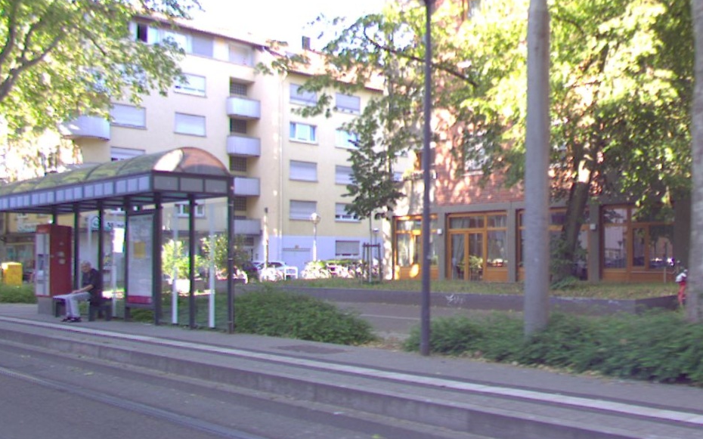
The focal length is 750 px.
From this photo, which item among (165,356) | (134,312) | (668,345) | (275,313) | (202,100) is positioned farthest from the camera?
(202,100)

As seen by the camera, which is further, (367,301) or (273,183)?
(273,183)

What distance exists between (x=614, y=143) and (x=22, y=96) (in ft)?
82.8

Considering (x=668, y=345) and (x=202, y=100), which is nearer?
(x=668, y=345)

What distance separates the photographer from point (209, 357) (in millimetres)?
9803

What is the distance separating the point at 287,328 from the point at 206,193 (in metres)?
2.48

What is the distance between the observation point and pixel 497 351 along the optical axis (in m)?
8.83

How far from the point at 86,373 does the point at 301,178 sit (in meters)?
45.2

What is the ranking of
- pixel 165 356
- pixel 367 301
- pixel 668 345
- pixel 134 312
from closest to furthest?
pixel 668 345 → pixel 165 356 → pixel 134 312 → pixel 367 301

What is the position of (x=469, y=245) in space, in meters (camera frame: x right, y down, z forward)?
(5.10, 1.07, 32.25)

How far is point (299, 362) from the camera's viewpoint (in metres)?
9.04

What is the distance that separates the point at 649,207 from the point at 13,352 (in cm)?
2020

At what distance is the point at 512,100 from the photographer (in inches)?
718

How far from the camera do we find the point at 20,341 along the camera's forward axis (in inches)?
532

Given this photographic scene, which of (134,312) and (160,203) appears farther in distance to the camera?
(134,312)

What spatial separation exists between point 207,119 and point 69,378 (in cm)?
4510

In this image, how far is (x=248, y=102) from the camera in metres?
57.4

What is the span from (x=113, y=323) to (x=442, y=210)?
19.0 m

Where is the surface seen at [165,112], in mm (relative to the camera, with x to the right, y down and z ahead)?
(-11836, -6740, 52480)

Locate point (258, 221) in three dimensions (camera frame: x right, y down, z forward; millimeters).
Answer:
(-6382, 187, 55785)

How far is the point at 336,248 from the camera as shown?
5733cm

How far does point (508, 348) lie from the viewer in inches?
340

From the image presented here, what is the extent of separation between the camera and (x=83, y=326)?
15801 mm
